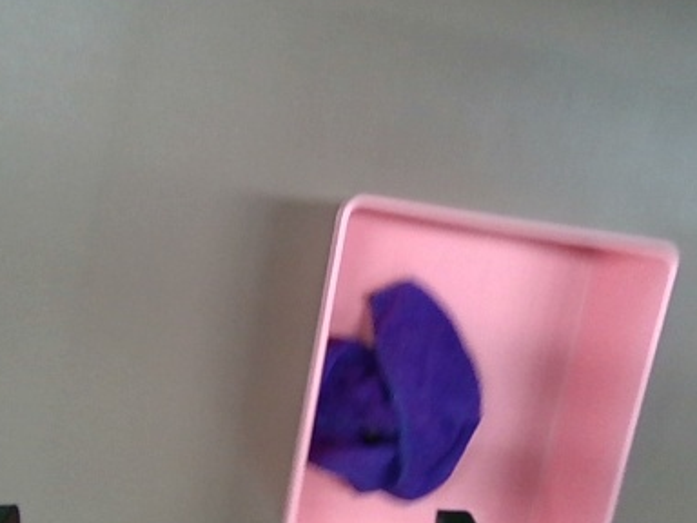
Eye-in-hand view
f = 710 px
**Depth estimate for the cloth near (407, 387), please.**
55.8 centimeters from the camera.

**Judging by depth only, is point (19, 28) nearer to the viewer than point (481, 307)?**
Yes

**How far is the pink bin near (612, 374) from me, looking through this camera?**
The depth is 56.8 centimeters.

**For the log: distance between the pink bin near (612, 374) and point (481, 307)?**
Approximately 11.3 centimeters.

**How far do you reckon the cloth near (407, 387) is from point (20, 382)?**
Just about 32.1 centimeters.

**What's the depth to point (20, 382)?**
About 56.5 centimeters.

